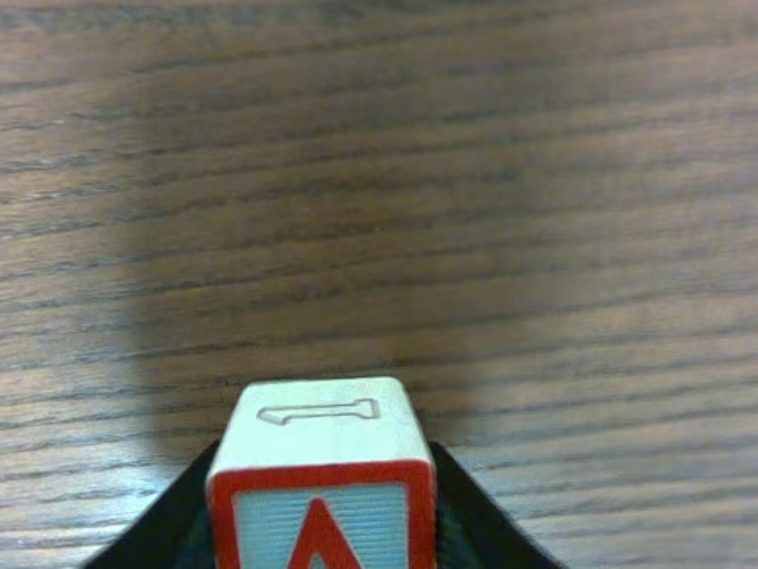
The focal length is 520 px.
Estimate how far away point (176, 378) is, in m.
0.098
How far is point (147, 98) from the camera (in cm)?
8.9
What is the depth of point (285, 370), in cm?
9.8
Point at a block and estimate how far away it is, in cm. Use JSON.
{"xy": [321, 476], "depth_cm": 7.1}
